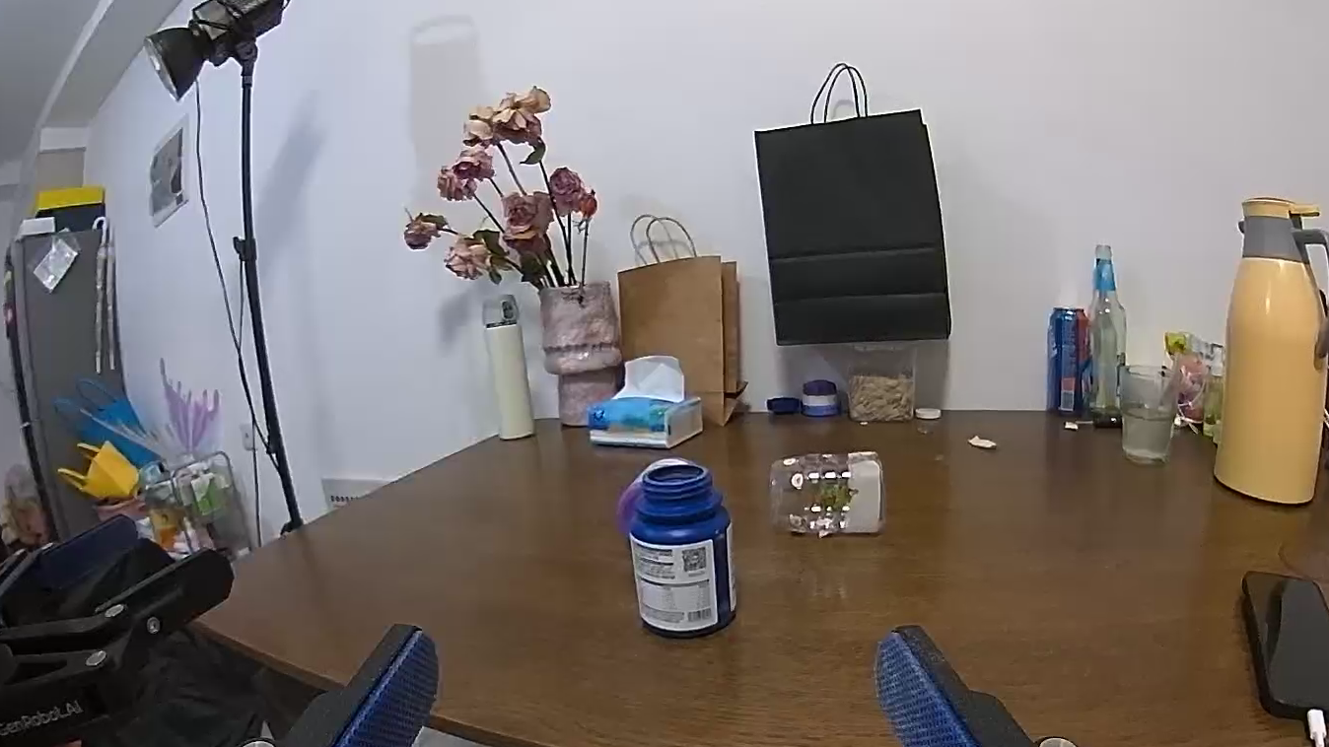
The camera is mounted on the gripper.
### If the blue jar near (679, 530) and the black bag near (855, 245) were each laid flat in a case, which would need the shorter case, the black bag near (855, 245) or the blue jar near (679, 530)?
the blue jar

### Should the photographer's focus distance for the flower vase near (581, 334) be set farther or nearer compared with that for the blue jar near (679, 530)?
farther

### If someone subtracted the length of the blue jar near (679, 530) from the length of the black bag near (855, 245) and got a negative number, did they make an error?
yes

